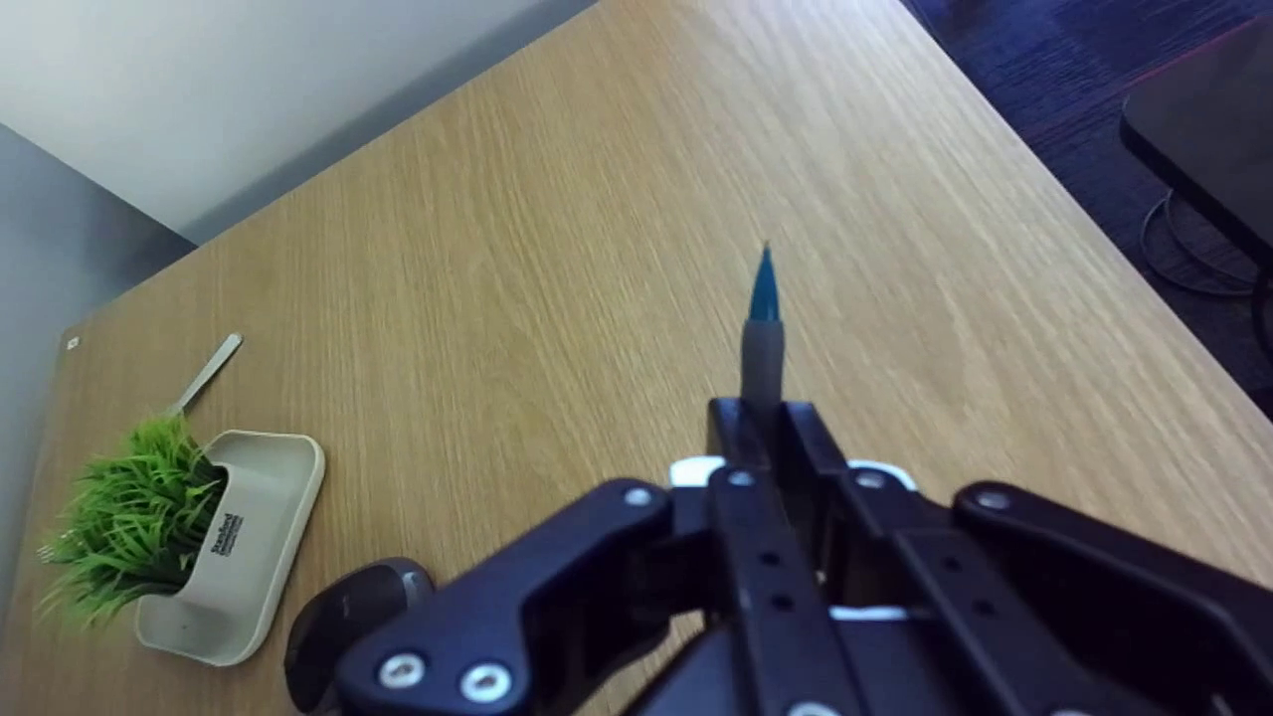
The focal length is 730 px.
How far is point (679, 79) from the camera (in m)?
0.475
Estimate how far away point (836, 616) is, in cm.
9.5
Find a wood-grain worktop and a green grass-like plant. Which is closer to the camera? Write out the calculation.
Wood-grain worktop: pixel (516, 278), depth ≈ 45.7 cm
Green grass-like plant: pixel (129, 517), depth ≈ 38.6 cm
Compare the depths: 38.6 < 45.7
Answer: green grass-like plant
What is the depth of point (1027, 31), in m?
1.346
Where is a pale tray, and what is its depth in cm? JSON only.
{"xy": [282, 473], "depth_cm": 46.9}
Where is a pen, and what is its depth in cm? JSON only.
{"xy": [763, 353], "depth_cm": 15.7}
